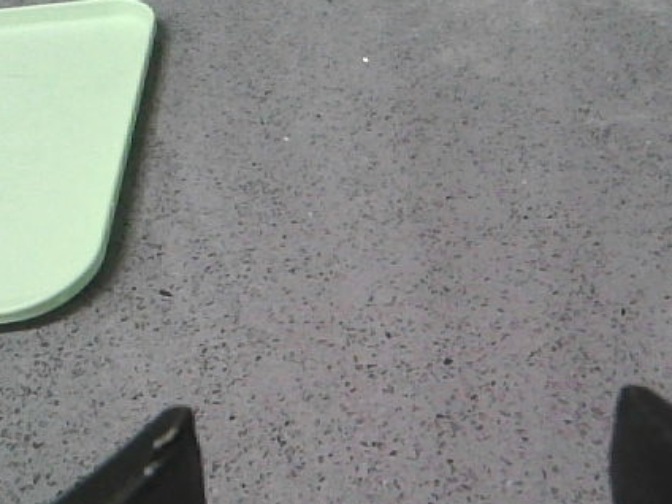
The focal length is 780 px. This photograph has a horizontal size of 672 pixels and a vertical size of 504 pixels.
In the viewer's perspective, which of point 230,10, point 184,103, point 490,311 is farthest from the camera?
point 230,10

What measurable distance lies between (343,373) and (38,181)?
19.7 centimetres

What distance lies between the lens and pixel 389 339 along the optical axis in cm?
30.7

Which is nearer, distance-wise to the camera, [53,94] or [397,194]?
[397,194]

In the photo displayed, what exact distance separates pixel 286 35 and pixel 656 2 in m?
0.230

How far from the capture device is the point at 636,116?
39.0 cm

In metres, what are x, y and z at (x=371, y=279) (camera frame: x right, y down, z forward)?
(0.015, 0.012, 0.331)

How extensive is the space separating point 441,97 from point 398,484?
0.748 feet

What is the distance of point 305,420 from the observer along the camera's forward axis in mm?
286

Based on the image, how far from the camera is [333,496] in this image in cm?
26.4

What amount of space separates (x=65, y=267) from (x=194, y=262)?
55mm

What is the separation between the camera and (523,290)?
0.316m

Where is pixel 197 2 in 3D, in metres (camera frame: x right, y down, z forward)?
(-0.091, -0.165, 0.525)

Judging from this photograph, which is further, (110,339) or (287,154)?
(287,154)

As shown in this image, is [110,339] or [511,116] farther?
[511,116]

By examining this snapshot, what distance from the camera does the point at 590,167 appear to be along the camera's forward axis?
366 millimetres

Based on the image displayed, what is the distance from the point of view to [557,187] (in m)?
0.358

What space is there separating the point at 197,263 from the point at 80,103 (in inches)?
6.02

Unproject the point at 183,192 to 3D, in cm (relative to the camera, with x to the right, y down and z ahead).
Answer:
(-7.4, -2.9, 38.5)

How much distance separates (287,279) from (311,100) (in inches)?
5.27

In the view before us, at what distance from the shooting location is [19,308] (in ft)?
1.057

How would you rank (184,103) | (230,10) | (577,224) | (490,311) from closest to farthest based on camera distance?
(490,311) < (577,224) < (184,103) < (230,10)

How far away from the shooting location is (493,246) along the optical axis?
1.104 ft
